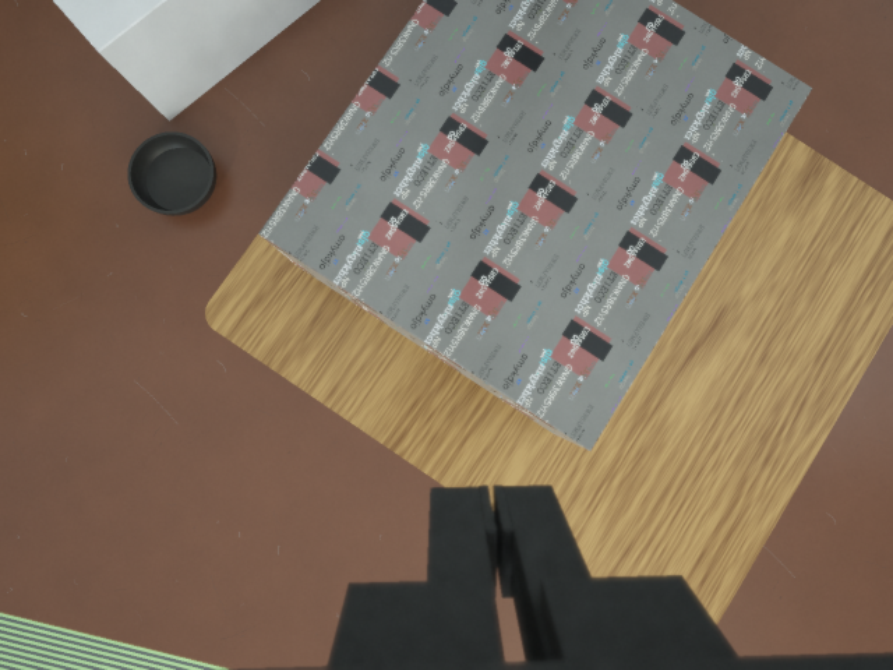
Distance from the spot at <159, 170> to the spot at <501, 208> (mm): 246 mm
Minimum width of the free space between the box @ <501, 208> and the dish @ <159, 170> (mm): 74 mm
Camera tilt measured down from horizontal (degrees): 85 deg
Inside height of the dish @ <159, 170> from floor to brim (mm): 12 mm
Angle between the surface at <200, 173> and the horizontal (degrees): 0 deg
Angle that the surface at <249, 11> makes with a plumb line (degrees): 0 deg
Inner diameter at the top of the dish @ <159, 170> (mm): 53 mm
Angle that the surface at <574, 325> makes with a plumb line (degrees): 90 deg
